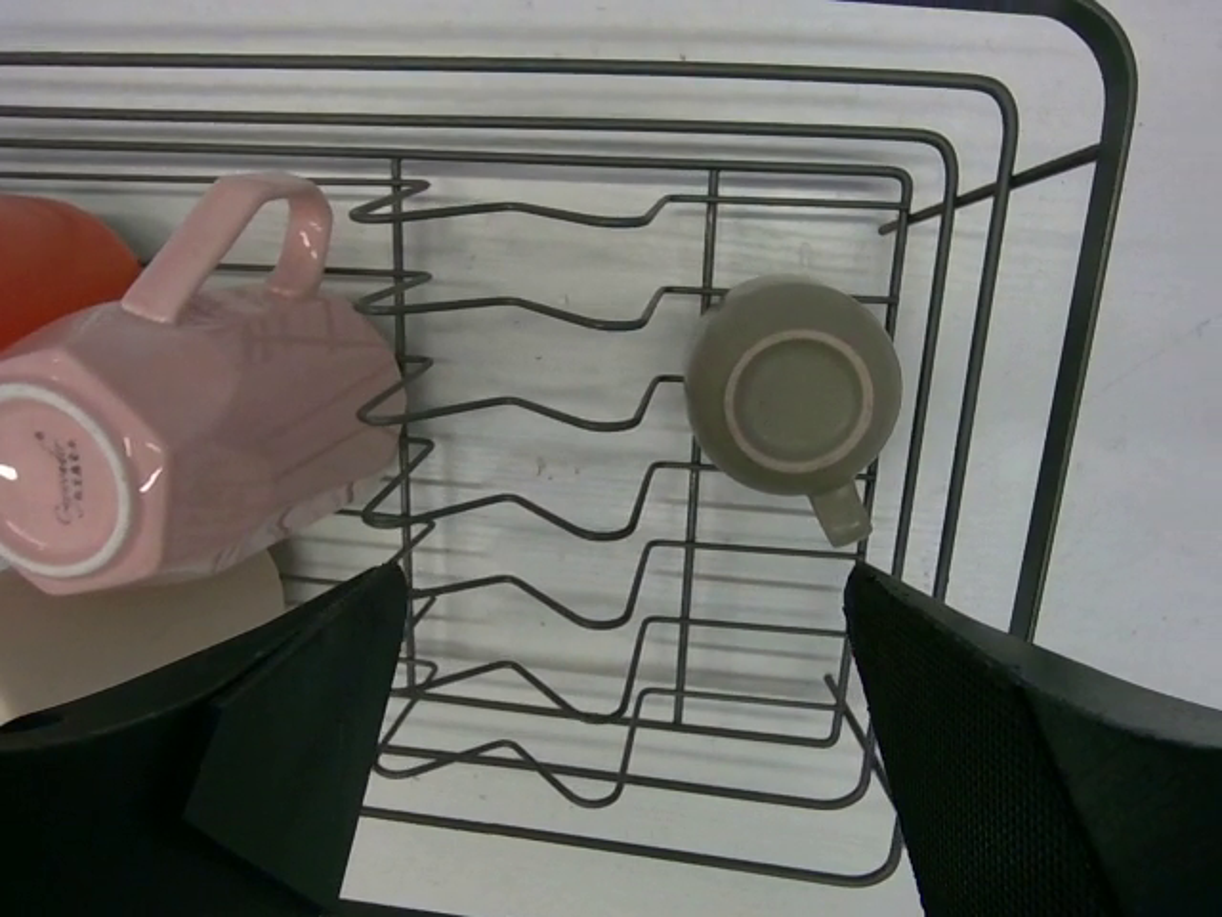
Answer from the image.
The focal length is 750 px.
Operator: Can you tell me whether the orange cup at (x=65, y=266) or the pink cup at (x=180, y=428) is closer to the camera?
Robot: The pink cup
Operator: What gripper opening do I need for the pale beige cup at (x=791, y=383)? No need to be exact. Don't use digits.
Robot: Six centimetres
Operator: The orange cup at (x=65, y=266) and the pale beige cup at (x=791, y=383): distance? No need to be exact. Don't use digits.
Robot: Twenty-four centimetres
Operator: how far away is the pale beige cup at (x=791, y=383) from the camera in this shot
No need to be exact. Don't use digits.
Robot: Twenty centimetres
